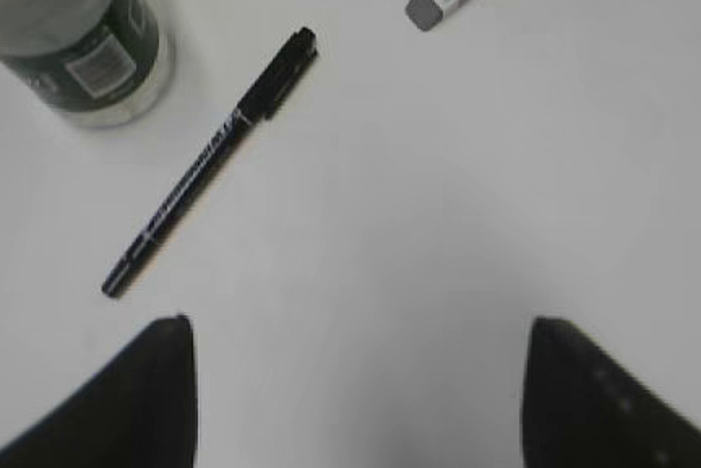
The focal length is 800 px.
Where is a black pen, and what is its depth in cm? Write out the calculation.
Pixel: (276, 83)
Endpoints: (107, 295), (313, 36)
Span in the image = √((313 - 107)² + (295 - 36)²) = 331 px
True span ≈ 14.1 cm
Depth = focal length × true span / span in the image = 800 × 14.1 / 331 = 34.1 cm
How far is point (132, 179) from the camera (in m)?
0.349
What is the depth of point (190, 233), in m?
0.340
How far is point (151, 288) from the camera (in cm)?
33.4
